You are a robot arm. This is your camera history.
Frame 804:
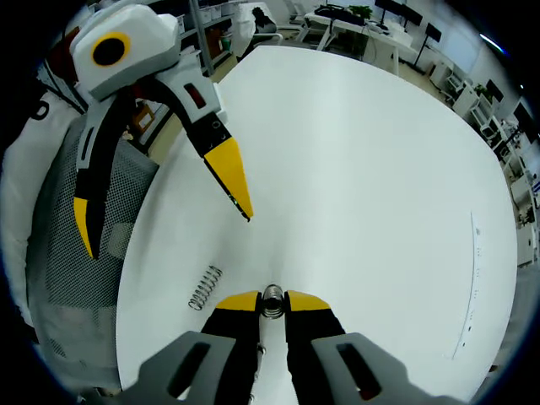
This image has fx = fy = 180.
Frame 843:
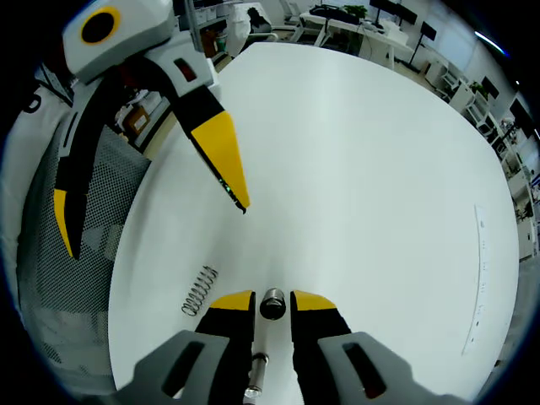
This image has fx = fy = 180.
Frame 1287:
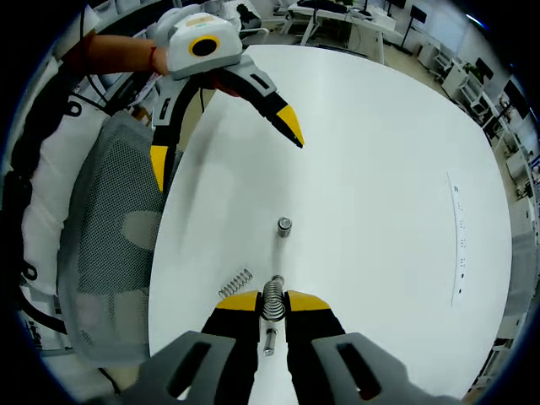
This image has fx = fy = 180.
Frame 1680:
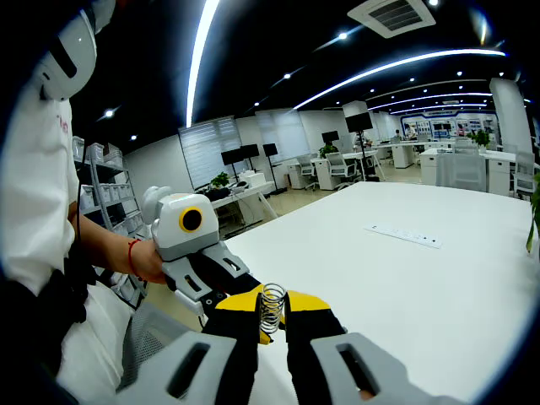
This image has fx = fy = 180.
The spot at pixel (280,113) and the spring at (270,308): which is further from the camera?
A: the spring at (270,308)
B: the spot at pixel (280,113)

B

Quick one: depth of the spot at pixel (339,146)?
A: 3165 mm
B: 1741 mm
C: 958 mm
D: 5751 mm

D

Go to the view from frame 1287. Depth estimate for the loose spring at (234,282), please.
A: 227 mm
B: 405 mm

A

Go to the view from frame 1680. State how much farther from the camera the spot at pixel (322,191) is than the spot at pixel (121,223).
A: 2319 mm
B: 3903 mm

A

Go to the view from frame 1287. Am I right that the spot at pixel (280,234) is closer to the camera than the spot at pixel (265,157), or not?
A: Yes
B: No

A

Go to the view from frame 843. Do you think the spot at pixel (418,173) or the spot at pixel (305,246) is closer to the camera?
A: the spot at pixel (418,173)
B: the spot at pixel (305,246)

B

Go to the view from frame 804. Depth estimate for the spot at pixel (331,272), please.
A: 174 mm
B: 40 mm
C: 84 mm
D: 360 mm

A

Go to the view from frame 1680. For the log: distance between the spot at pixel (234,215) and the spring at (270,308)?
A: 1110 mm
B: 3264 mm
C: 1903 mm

B

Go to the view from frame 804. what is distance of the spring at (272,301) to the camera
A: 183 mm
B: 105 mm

B

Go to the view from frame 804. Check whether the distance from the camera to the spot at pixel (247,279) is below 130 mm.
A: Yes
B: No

B

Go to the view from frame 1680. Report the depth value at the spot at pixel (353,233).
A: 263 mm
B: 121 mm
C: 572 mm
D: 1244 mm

C

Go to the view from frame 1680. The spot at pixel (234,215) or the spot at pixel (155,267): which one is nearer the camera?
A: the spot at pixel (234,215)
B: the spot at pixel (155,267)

B

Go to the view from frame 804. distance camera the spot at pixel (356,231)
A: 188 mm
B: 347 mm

A

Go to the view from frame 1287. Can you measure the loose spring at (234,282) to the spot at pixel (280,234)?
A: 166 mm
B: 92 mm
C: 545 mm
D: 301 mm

B

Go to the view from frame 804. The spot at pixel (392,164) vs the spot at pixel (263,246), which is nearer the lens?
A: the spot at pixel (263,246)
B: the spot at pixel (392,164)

A

